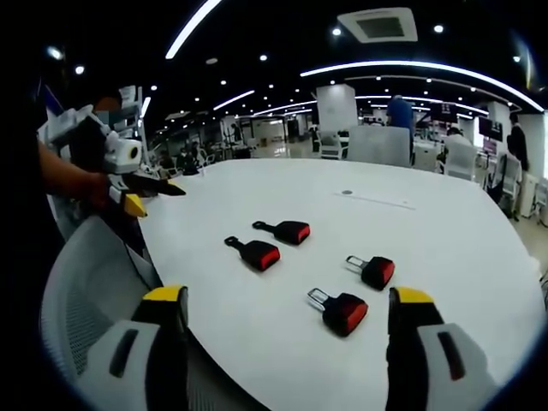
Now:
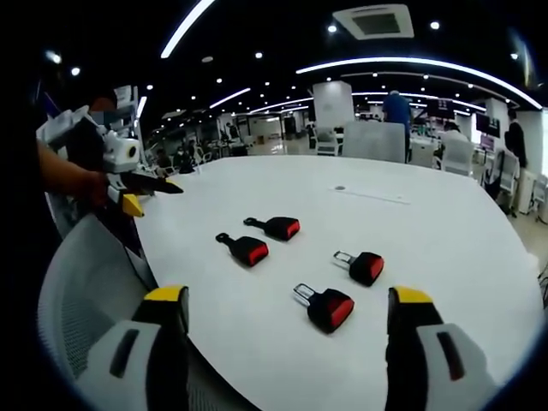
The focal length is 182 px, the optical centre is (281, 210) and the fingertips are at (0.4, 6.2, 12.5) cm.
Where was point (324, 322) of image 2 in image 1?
[338, 326]
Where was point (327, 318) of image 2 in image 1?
[343, 322]
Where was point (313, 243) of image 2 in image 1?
[324, 247]
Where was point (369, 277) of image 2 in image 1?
[381, 282]
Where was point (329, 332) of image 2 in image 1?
[343, 336]
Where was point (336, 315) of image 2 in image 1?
[352, 319]
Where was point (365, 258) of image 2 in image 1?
[376, 262]
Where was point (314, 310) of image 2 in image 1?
[328, 314]
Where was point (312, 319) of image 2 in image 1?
[327, 323]
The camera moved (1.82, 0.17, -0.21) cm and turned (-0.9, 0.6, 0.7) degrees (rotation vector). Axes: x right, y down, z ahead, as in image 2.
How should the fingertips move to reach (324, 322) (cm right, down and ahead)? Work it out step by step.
Match in image 1: (338, 326)
Lens distortion: too large to triangulate
Estimated depth ≈ 18.4 cm
Right of the camera ≈ 5.2 cm
Down from the camera ≈ 13.5 cm
From the fingertips = (right, down, depth) - fingertips = (5.2, 13.5, 18.4) - (0.4, 6.2, 12.5) = (4.8, 7.3, 5.9) cm
Is that point where the fingertips would close? no
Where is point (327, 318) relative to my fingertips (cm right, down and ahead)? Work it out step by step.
Match in image 1: (343, 322)
Lens distortion: too large to triangulate
Estimated depth ≈ 18.4 cm
Right of the camera ≈ 5.5 cm
Down from the camera ≈ 12.9 cm
From the fingertips = (right, down, depth) - fingertips = (5.5, 12.9, 18.4) - (0.4, 6.2, 12.5) = (5.1, 6.7, 5.9) cm
Is that point where the fingertips would close? no
